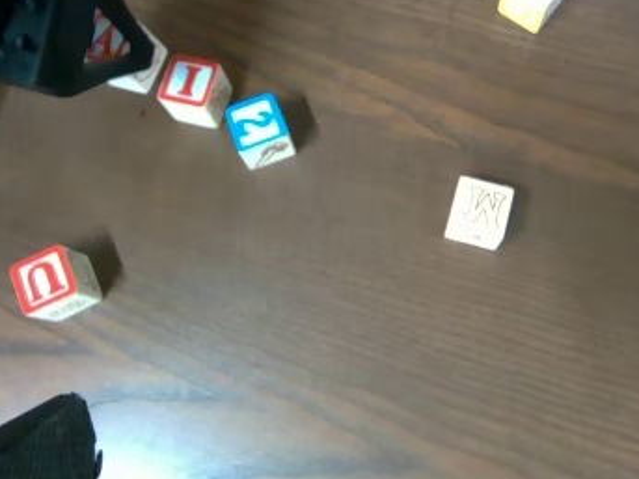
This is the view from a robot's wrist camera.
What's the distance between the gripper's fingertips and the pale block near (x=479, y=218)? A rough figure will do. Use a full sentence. Measured from the fingertips, the pale block near (x=479, y=218) is 24 centimeters away.
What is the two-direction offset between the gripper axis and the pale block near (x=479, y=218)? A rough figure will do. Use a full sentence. It's 5 centimeters to the right and 6 centimeters down in the gripper's frame.
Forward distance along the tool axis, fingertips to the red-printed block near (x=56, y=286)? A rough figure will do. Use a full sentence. The approach-axis offset between the TCP and the red-printed block near (x=56, y=286) is 20 centimeters.
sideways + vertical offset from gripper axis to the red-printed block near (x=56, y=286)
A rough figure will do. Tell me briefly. Move 17 centimeters to the left and 9 centimeters down.
